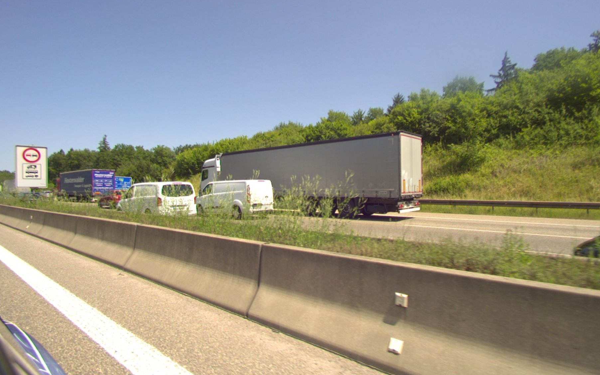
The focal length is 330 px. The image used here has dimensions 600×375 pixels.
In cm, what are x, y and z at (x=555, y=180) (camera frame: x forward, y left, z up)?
(2015, -1547, 43)

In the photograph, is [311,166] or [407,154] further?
[311,166]

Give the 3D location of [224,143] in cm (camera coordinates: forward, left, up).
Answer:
(4794, 1095, 627)

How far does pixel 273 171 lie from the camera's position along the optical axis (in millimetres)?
20075

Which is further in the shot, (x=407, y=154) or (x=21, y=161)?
(x=21, y=161)

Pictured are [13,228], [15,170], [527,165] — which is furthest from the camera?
[527,165]

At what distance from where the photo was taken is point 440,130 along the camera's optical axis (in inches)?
1172

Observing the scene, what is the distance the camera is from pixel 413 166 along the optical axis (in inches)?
566

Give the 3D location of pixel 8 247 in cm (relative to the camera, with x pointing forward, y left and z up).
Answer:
(904, 796, -159)

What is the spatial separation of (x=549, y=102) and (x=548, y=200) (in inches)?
388

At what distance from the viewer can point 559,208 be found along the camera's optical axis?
16.8 m

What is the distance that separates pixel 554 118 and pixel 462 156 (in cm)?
657

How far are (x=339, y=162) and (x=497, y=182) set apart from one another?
1242cm

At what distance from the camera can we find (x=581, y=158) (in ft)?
68.6

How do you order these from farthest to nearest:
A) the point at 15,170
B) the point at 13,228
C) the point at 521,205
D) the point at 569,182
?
the point at 569,182 → the point at 521,205 → the point at 15,170 → the point at 13,228

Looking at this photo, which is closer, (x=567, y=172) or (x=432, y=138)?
(x=432, y=138)

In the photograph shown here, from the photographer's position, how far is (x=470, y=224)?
45.3ft

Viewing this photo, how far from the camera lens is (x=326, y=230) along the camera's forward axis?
1235 cm

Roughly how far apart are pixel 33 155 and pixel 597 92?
112ft

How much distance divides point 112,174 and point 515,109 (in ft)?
142

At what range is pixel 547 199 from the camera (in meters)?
19.2

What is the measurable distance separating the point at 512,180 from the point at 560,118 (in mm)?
6407

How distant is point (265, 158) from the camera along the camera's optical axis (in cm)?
2055
